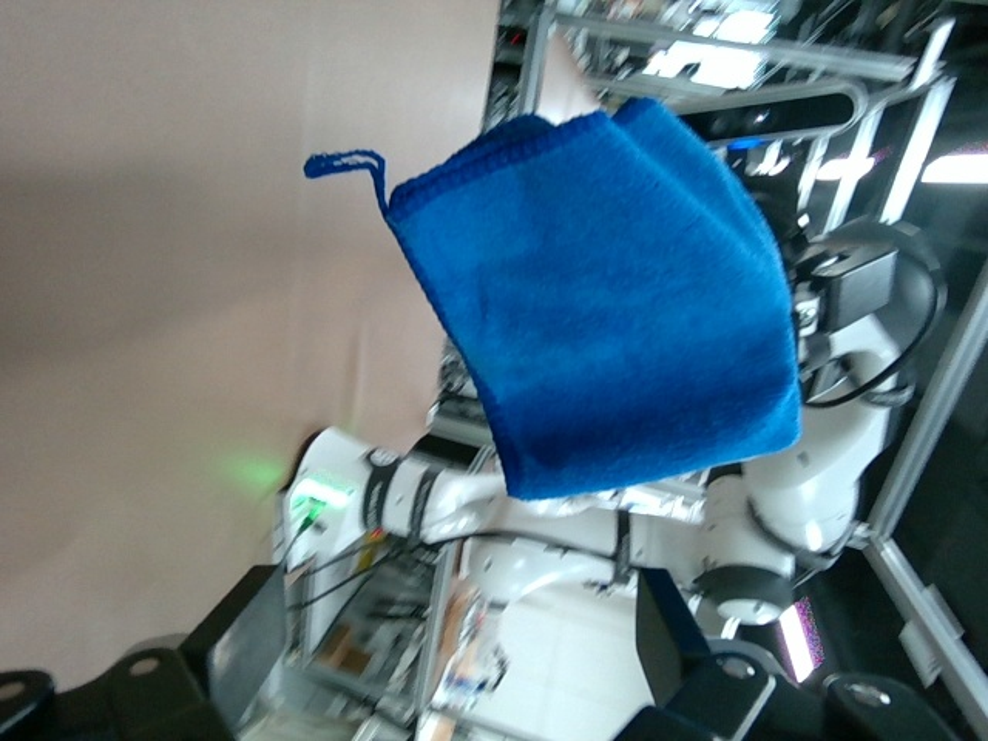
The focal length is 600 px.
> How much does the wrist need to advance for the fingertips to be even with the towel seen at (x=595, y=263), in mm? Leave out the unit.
56
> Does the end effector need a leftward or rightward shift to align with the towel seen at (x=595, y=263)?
right
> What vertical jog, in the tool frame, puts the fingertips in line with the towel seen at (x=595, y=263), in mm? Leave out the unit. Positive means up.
98
